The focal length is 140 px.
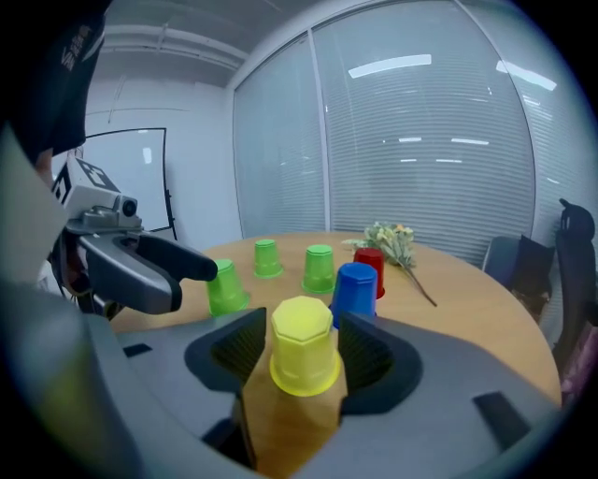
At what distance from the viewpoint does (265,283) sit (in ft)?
0.957

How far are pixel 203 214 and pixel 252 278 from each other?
1.371 m

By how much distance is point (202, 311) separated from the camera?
0.661 ft

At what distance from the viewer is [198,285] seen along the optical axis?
278 millimetres

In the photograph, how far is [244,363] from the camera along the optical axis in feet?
0.209

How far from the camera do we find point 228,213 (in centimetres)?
142.9

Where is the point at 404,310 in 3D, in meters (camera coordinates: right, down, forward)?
(0.166, 0.112, 0.183)

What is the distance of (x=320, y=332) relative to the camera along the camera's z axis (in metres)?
0.100

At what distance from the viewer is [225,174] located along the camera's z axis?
1332 mm

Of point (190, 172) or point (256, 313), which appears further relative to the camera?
point (190, 172)

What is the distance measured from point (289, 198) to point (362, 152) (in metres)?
0.558

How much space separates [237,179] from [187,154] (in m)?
0.603

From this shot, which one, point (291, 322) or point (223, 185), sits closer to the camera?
point (291, 322)

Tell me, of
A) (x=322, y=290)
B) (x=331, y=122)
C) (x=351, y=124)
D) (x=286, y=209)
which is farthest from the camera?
(x=286, y=209)

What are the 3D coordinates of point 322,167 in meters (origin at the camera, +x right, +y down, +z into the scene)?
(0.126, -0.413, 0.748)

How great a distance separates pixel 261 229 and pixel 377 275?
1190mm

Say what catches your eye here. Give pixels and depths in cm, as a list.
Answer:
- yellow cup (302, 345): 9.3 cm

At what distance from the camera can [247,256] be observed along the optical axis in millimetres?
457
